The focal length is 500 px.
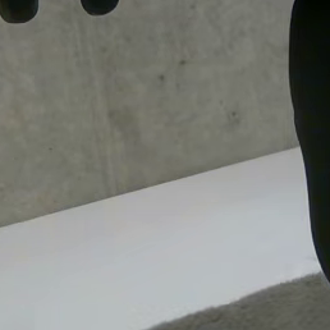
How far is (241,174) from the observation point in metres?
0.741

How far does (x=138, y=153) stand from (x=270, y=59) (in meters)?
0.261

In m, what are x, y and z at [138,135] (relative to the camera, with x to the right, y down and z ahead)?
(-0.039, -0.042, 0.729)

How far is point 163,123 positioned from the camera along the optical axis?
0.744m

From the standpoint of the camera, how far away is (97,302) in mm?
413

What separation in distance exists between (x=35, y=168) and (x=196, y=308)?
36.2 centimetres

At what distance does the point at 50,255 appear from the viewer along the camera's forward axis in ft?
1.735

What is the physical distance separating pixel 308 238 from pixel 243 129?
351mm

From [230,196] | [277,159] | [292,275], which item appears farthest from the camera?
[277,159]

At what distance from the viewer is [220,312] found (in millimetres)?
377

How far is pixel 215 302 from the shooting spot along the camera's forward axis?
0.390 meters

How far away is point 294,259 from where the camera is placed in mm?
444

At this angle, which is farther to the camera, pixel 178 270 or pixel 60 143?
pixel 60 143

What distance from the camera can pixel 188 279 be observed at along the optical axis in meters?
0.432

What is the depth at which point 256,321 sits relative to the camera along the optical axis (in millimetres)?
363

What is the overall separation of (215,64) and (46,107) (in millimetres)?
264

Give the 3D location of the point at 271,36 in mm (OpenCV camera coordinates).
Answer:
(162, -196, 807)

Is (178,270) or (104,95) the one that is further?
(104,95)

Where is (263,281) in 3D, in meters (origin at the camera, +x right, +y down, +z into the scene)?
(0.079, 0.096, 0.411)

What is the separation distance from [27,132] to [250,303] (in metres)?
0.397

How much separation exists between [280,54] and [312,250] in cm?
44.2

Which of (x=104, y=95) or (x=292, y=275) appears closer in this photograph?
(x=292, y=275)

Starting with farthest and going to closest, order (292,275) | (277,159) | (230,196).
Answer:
(277,159) > (230,196) > (292,275)
